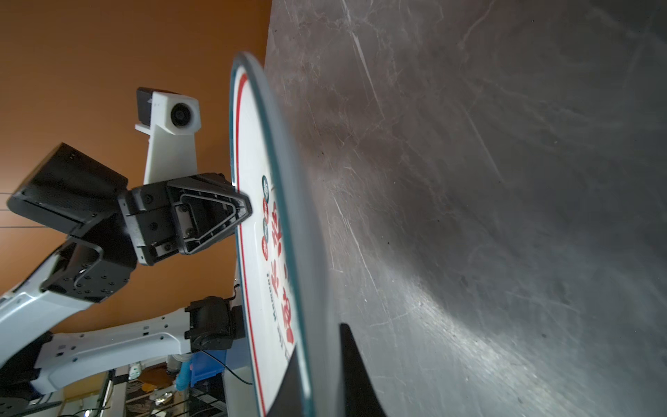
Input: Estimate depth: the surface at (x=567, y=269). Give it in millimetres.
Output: 124 millimetres
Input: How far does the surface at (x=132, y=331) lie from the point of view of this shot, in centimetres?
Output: 40.0 centimetres
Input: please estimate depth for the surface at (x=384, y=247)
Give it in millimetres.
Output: 234 millimetres
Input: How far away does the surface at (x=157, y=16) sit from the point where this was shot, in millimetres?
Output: 524 millimetres
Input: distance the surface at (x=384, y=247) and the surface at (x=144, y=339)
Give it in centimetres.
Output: 43.7 centimetres
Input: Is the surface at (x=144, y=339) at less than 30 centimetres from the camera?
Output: no
